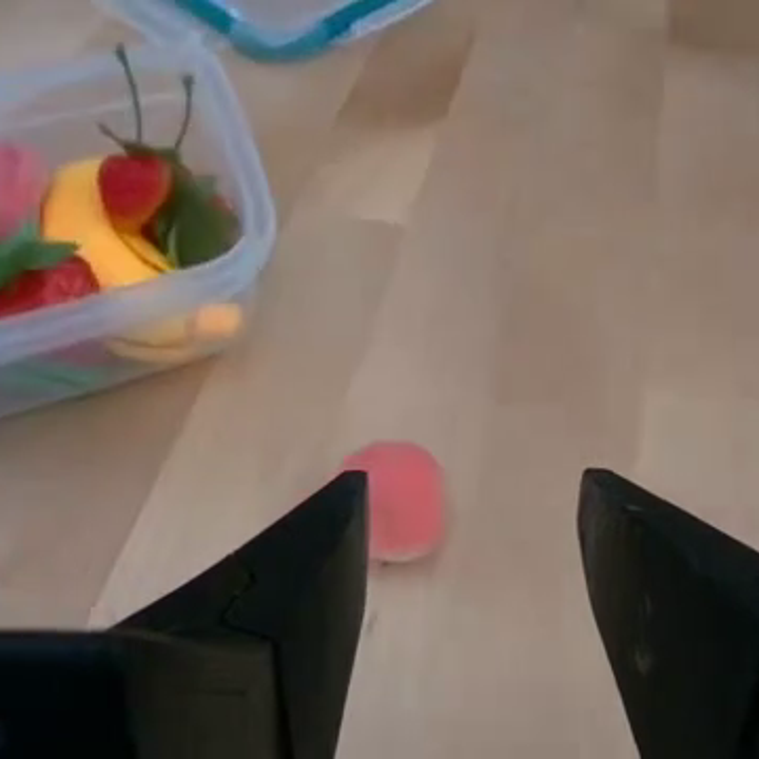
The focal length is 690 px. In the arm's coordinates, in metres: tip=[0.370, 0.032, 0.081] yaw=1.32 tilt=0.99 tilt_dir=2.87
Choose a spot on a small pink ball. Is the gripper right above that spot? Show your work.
Small pink ball: at (405, 488)
Where the gripper would land: (431, 657)
Gap right in the picture ≈ -0.007 m
Gap up in the picture ≈ 0.037 m
Picture right, in the arm's axes = (cos(yaw), sin(yaw)) = (cos(1.32), sin(1.32)) = (0.248, 0.969)
Picture up, in the arm's axes = (-sin(yaw), cos(yaw)) = (-0.969, 0.248)
Move = gap right × picture right + gap up × picture up = -0.007 × (0.248, 0.969) + 0.037 × (-0.969, 0.248) = (-0.038, 0.002) m
Goal = tip + move = (0.370, 0.032) + (-0.038, 0.002) = (0.332, 0.034) m
Length of the move = √((-0.038)² + 0.002²) = 0.038 m
Lined up (within 0.02 m)? 0.038 ≥ 0.02, so no
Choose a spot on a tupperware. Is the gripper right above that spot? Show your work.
Tupperware: at (11, 365)
Where the gripper would land: (431, 657)
Gap right in the picture ≈ -0.119 m
Gap up in the picture ≈ 0.069 m
Picture right, in the arm's axes = (cos(yaw), sin(yaw)) = (cos(1.32), sin(1.32)) = (0.248, 0.969)
Picture up, in the arm's axes = (-sin(yaw), cos(yaw)) = (-0.969, 0.248)
Move = gap right × picture right + gap up × picture up = -0.119 × (0.248, 0.969) + 0.069 × (-0.969, 0.248) = (-0.096, -0.098) m
Goal = tip + move = (0.370, 0.032) + (-0.096, -0.098) = (0.274, -0.066) m
Length of the move = √((-0.096)² + (-0.098)²) = 0.137 m
Lined up (within 0.02 m)? 0.137 ≥ 0.02, so no
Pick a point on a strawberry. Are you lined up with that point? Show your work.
Strawberry: at (49, 285)
Where the gripper would land: (431, 657)
Gap right in the picture ≈ -0.109 m
Gap up in the picture ≈ 0.088 m
Picture right, in the arm's axes = (cos(yaw), sin(yaw)) = (cos(1.32), sin(1.32)) = (0.248, 0.969)
Picture up, in the arm's axes = (-sin(yaw), cos(yaw)) = (-0.969, 0.248)
Move = gap right × picture right + gap up × picture up = -0.109 × (0.248, 0.969) + 0.088 × (-0.969, 0.248) = (-0.112, -0.084) m
Goal = tip + move = (0.370, 0.032) + (-0.112, -0.084) = (0.258, -0.052) m
Length of the move = √((-0.112)² + (-0.084)²) = 0.140 m
Lined up (within 0.02 m)? 0.140 ≥ 0.02, so no
